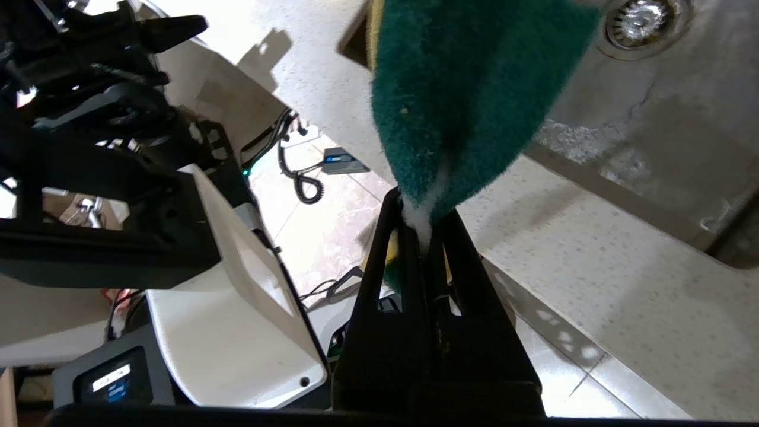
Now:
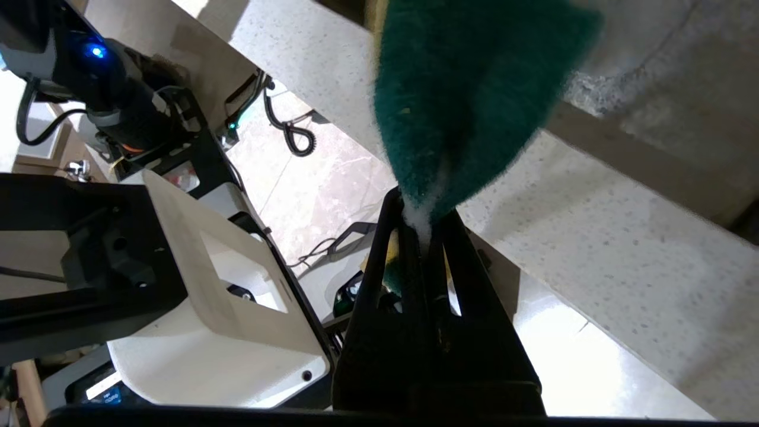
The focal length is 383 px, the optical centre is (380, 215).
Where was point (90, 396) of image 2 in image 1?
[96, 388]
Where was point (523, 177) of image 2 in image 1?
[509, 195]
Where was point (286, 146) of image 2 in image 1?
[295, 193]
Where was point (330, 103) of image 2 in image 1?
[346, 134]
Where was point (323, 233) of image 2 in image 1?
[323, 278]
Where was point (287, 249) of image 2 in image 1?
hidden
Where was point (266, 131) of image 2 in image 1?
[277, 180]
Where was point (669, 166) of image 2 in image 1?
[642, 207]
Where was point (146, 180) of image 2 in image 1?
[194, 171]
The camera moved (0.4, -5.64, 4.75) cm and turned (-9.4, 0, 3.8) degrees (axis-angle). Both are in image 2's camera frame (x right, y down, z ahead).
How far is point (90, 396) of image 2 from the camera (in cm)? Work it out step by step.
In image 1: (96, 388)
Lens distortion: small
Corrected for the turn = (96, 388) rotated by (9.4, 0, -3.8) degrees = (123, 334)
Disparity in y = 334 - 396 = -62 px
Pixels from centre = 334 - 215 = 119 px
Depth = (focal length * move down - pixels from centre * move ahead) / disparity = (383 * (-5.64) - 119 * 4.75) / (-62) = (-2160.12 - 565.25) / (-62) = -2725.37 / (-62) = 44.0 cm
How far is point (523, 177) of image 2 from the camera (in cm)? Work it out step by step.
In image 1: (509, 195)
Lens distortion: small
Corrected for the turn = (509, 195) rotated by (9.4, 0, -3.8) degrees = (508, 122)
Disparity in y = 122 - 177 = -55 px
Pixels from centre = 122 - 215 = -93 px
Depth = (focal length * move down - pixels from centre * move ahead) / disparity = (383 * (-5.64) - (-93) * 4.75) / (-55) = (-2160.12 - (-441.75)) / (-55) = -1718.37 / (-55) = 31.2 cm
